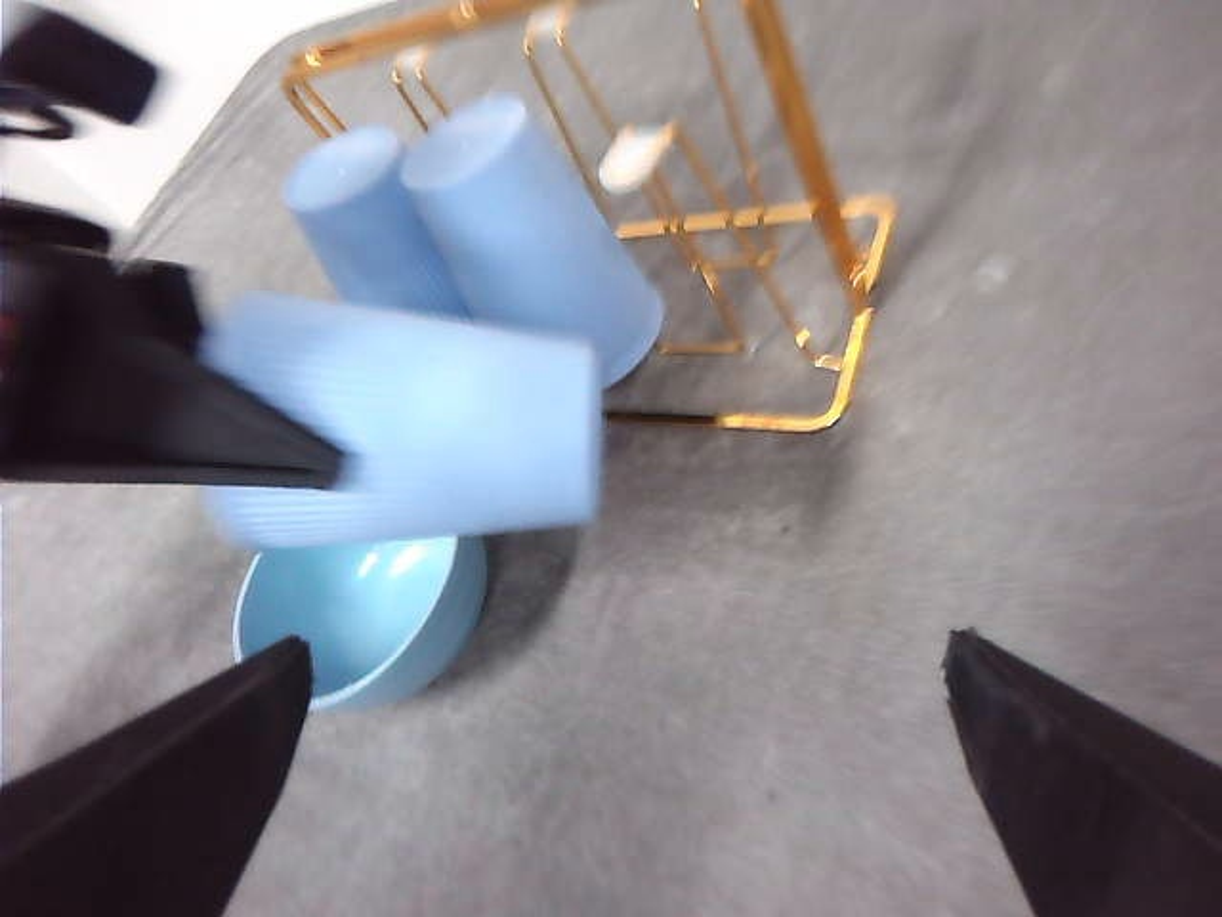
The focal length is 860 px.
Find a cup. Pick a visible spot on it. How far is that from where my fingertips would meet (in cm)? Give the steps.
Where the fingertips would meet: pixel (633, 662), depth ≈ 12.3 cm
Cup: pixel (527, 247), depth ≈ 33.6 cm
Forward = object depth − fingertip depth = 33.6 − 12.3 = 21.3 cm
Right of the fingertips ≈ -3.9 cm
Down from the fingertips ≈ -11.1 cm
Distance = √(forward² + right² + down²) = √(21.3² + (-3.9)² + (-11.1)²) = 24.3 cm
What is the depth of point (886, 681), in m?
0.30
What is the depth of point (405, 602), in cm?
41.4
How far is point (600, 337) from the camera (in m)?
0.36
